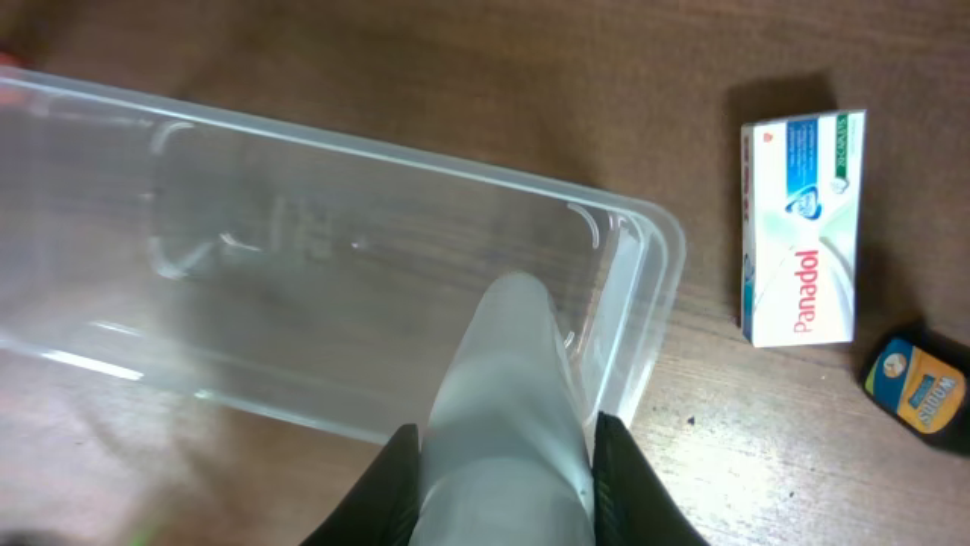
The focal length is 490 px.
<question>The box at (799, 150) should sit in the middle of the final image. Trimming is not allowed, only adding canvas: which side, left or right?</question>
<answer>Right.</answer>
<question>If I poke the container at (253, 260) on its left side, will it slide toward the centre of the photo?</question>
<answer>Yes.</answer>
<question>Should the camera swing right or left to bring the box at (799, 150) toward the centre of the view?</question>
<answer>Right.</answer>
